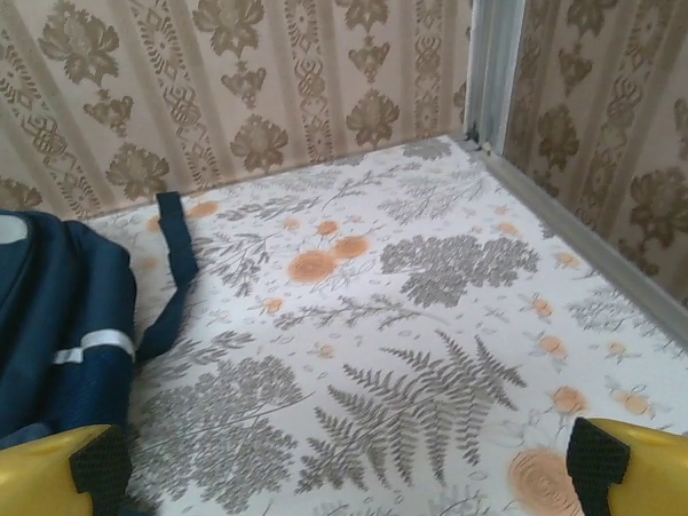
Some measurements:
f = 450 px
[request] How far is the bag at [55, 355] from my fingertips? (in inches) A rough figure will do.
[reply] 10 inches
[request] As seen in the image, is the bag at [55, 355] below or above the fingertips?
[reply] above
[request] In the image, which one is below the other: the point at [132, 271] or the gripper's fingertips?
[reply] the gripper's fingertips
